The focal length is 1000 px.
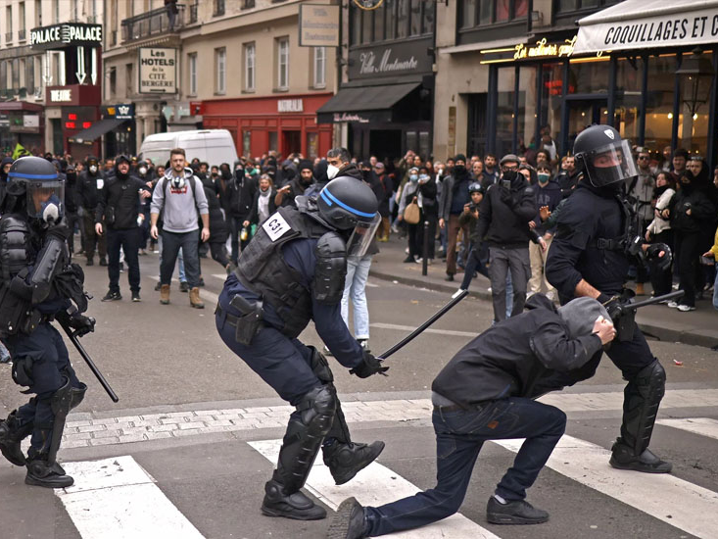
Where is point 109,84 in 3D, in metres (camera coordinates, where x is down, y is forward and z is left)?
(-8.55, 46.07, 11.56)

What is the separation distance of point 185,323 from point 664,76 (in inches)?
345

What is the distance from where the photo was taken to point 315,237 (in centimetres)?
500

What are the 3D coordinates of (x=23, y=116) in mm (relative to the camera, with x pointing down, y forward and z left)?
(-8234, 53452, 17994)

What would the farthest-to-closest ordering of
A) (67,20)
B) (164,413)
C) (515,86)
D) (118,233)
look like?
(67,20) > (515,86) > (118,233) > (164,413)

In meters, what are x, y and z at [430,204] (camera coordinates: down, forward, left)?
(-1.14, 17.47, -1.25)

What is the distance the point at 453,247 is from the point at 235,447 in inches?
372

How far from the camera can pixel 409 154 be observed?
20.0 metres

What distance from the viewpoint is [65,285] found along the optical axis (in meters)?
5.46

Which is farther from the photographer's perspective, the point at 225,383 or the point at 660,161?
the point at 660,161

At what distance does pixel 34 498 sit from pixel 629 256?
3.62 meters

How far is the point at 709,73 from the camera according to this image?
14.7 m

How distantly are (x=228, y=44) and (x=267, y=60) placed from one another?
3407 mm

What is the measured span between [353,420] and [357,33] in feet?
69.0

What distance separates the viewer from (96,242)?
1828 cm

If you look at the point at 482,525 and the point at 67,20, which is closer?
the point at 482,525

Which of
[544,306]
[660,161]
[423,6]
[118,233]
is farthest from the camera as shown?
[423,6]

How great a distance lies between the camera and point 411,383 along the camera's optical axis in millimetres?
8533

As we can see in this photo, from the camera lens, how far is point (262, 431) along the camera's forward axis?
6.76 metres

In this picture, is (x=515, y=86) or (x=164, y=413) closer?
(x=164, y=413)

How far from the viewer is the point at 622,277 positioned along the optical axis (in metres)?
5.90

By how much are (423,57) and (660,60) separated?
338 inches

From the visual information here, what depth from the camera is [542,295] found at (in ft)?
16.2
